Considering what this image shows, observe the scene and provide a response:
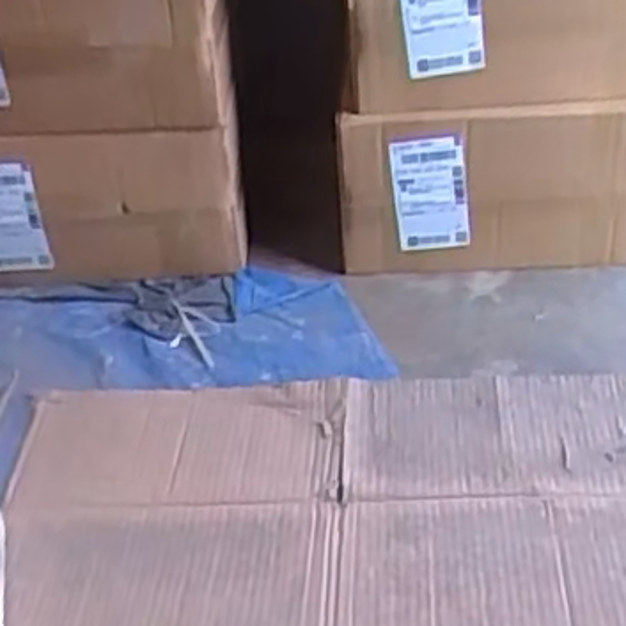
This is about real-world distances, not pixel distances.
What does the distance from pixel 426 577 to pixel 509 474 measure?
0.458ft

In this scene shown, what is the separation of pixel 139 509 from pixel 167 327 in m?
0.267

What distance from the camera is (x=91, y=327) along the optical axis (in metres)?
1.163

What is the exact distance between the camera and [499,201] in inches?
45.84

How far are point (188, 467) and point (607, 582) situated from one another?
15.13 inches

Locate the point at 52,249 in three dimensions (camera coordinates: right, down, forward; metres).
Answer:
(-0.287, -0.069, 1.220)

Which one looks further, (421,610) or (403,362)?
(403,362)

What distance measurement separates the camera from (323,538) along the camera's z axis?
0.901 m

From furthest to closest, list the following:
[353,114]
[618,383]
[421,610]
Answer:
1. [353,114]
2. [618,383]
3. [421,610]

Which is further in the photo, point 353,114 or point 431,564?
point 353,114

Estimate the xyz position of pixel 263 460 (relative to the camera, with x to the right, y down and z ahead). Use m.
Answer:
(-0.045, 0.134, 0.986)

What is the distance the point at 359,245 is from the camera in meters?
1.199

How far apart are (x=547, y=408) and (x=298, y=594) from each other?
309mm

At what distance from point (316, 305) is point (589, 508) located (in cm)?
42.0

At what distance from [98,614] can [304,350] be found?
375mm

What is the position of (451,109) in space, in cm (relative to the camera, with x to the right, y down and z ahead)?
(14.4, -21.2, 113.8)

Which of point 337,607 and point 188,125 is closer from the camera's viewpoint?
point 337,607

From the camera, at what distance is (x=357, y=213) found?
1.169 m

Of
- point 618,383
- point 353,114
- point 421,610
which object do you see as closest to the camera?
point 421,610

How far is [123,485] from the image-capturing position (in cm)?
97.5

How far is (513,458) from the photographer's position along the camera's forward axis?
0.947 meters

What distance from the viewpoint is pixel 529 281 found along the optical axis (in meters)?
1.203

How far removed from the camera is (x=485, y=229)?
1.186 meters
